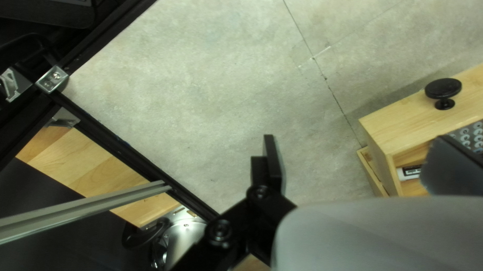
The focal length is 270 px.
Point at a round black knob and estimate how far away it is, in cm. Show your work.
Location: (443, 87)
Edges: (442, 78), (445, 109)
Size in the image = sqrt((445 - 442)**2 + (109 - 78)**2) = 31 px
True size ~ 3.2 cm
Depth = focal length * true size / size in the image = 270 * 3.2 / 31 = 27.9 cm
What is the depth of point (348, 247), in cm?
6.7
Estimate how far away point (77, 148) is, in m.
0.429
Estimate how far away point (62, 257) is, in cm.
60.4
